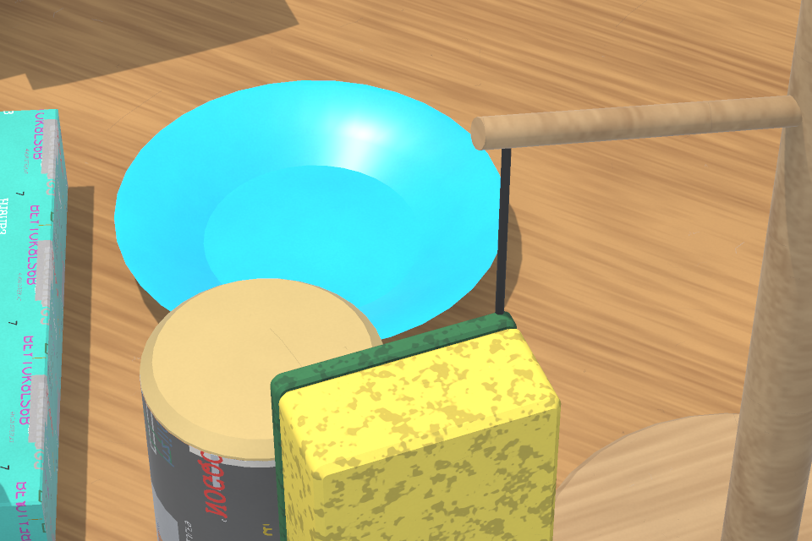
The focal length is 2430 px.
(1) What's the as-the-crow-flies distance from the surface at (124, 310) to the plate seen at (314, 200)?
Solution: about 8.8 centimeters
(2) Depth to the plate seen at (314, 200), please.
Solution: about 92.9 centimeters
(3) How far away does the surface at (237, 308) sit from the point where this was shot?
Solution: about 74.0 centimeters
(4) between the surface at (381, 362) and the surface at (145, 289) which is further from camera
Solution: the surface at (145, 289)
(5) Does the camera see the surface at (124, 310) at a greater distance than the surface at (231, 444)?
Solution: yep
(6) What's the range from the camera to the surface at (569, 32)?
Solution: about 100.8 centimeters
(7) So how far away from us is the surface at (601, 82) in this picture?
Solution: about 98.5 centimeters
